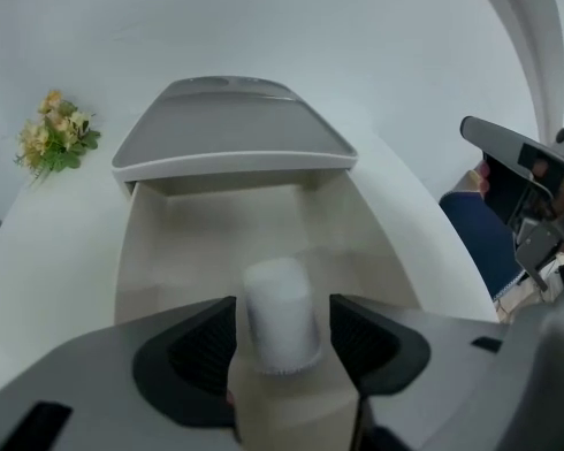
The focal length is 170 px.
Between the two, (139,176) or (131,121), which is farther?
(131,121)

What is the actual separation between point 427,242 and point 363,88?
0.377m

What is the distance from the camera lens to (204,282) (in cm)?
13.6

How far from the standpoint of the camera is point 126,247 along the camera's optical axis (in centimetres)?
8.1

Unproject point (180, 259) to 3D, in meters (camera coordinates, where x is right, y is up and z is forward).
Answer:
(-0.091, -0.031, 0.141)

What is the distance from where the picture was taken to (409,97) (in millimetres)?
351

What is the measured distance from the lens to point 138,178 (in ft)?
0.305

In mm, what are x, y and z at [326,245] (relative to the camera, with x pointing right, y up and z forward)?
(46, -21, 176)

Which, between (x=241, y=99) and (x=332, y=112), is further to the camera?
(x=332, y=112)

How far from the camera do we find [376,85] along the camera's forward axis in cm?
32.4

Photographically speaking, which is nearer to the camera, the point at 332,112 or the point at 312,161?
the point at 312,161

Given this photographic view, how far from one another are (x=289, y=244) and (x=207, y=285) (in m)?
0.084

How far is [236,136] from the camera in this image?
12.1cm

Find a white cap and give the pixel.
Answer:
[279, 311]

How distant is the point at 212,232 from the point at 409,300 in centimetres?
18.1

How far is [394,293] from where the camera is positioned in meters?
0.119

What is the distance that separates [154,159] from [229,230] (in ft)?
0.307

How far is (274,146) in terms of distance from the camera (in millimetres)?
120
